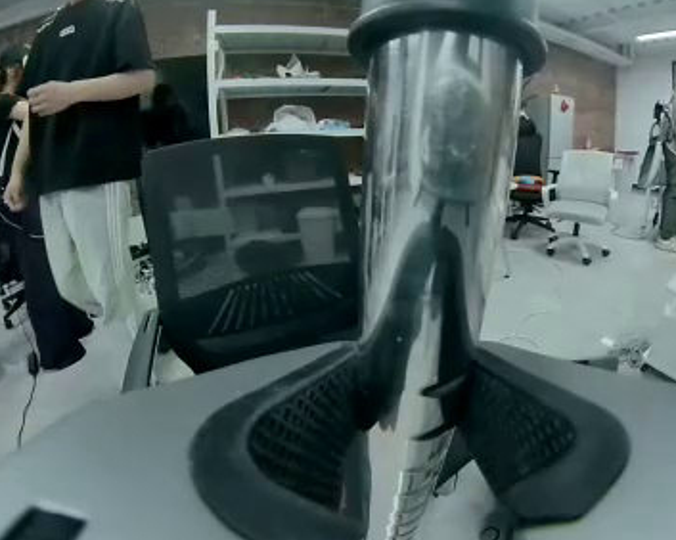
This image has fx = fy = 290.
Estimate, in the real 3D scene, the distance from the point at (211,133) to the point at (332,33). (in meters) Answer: 1.345 m
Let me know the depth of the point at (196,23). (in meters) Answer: 2.278 m
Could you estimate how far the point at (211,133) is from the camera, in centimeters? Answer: 216.5 cm
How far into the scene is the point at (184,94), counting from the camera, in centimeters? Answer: 220.2 cm
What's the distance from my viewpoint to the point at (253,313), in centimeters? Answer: 73.6 cm
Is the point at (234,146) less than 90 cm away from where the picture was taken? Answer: Yes
